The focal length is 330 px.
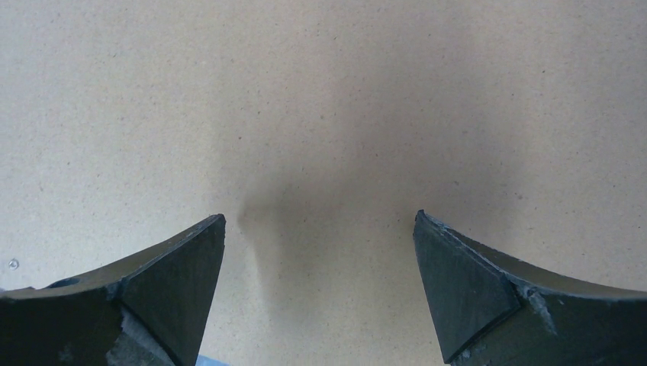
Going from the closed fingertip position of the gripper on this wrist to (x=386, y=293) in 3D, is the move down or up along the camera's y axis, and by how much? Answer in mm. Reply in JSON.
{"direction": "down", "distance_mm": 40}

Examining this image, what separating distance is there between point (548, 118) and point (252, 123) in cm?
14.5

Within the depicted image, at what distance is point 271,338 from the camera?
0.173 metres

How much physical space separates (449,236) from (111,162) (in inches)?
6.76

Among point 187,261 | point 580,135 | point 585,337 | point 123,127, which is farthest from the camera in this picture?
point 123,127

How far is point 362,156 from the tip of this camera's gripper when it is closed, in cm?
4.5

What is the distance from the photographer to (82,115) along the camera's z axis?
17.8cm

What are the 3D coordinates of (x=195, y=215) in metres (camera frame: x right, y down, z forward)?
(-0.066, 0.016, 0.173)

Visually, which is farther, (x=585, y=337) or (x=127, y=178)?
(x=127, y=178)

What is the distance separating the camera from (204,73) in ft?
0.576

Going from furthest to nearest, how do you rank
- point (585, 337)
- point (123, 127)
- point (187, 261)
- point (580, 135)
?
point (123, 127) → point (580, 135) → point (187, 261) → point (585, 337)

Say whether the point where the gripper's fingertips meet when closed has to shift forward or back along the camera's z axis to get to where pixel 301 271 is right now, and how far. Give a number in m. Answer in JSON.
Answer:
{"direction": "forward", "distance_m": 0.020}

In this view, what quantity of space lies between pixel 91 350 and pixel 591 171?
0.642ft

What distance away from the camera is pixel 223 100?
0.173m

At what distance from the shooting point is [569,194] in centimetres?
15.4

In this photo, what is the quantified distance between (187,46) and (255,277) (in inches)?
5.12

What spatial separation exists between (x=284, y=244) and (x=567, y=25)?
0.173 meters

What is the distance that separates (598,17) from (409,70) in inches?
3.41

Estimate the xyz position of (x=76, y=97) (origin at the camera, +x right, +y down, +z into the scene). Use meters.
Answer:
(-0.133, -0.047, 0.178)

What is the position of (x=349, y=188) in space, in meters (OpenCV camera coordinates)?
(0.014, 0.002, 0.173)

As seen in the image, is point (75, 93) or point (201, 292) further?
point (75, 93)

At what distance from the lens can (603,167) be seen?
15.1 cm

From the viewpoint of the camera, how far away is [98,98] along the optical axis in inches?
6.94

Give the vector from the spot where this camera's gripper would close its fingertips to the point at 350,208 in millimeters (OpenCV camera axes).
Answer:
(17, -4, 23)

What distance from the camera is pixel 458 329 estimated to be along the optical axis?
0.329 ft

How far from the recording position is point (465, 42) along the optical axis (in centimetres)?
16.7
